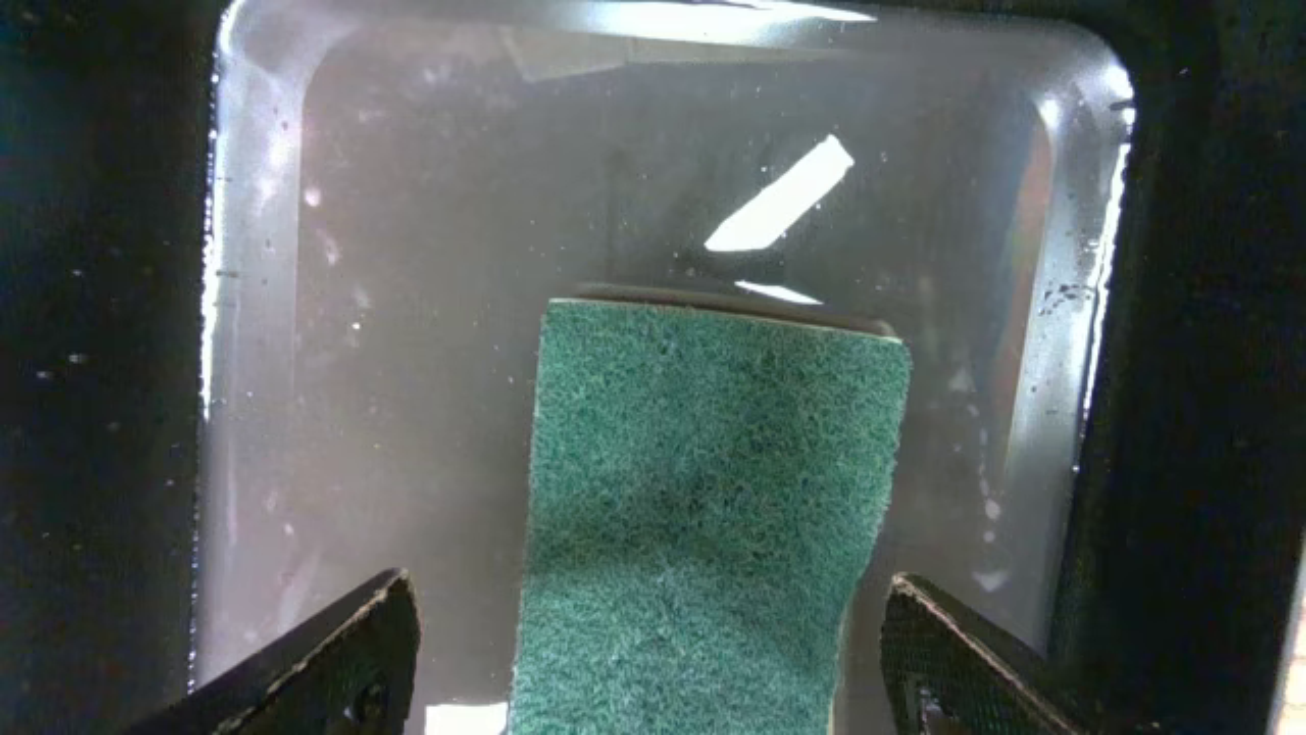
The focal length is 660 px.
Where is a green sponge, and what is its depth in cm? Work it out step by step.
Pixel: (719, 417)
Opposite edges: (530, 515), (872, 543)
Apparent span = sqrt((872 - 530)^2 + (543 - 515)^2) = 343 px
Real span: about 5.2 cm
Distance from the camera = focal length * real span / apparent span = 660 * 5.2 / 343 = 10.0 cm
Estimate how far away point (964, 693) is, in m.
0.072
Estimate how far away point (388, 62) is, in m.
0.127
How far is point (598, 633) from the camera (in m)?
0.103
